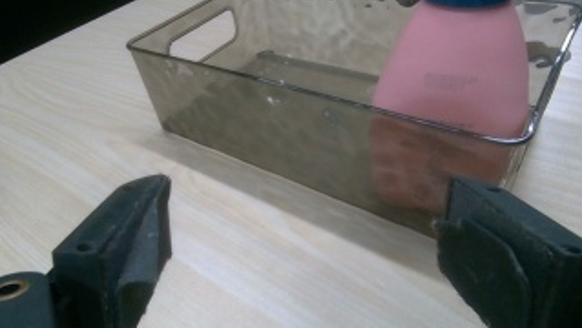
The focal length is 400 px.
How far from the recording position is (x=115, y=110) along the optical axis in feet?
1.198

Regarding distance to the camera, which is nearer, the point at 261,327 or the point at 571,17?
the point at 261,327

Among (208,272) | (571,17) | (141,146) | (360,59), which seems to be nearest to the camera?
(208,272)

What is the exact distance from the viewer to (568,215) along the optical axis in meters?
0.228

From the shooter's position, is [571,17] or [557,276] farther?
[571,17]

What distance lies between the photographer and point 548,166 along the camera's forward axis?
0.844 feet

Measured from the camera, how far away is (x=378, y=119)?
0.623 ft

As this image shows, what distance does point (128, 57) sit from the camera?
45.2cm

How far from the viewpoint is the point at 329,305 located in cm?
20.1

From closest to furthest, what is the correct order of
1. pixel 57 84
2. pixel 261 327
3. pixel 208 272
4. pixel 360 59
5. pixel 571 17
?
pixel 261 327 → pixel 208 272 → pixel 571 17 → pixel 360 59 → pixel 57 84

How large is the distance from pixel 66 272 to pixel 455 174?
0.552 ft

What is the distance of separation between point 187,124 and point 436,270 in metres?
0.199

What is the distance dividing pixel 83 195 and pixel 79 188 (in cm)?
1.1

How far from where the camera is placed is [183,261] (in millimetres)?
229

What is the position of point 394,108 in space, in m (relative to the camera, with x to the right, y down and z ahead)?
(0.049, -0.026, 0.192)

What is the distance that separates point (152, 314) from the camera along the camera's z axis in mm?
206

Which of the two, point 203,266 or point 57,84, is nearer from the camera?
point 203,266

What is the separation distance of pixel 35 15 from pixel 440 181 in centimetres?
106.4

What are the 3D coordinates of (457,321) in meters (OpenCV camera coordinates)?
(0.078, 0.074, 0.189)

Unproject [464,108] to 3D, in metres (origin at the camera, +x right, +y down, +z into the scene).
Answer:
(0.075, -0.024, 0.178)

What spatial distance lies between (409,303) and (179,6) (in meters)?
0.518

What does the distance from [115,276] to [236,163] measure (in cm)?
22.3

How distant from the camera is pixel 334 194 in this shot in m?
0.249
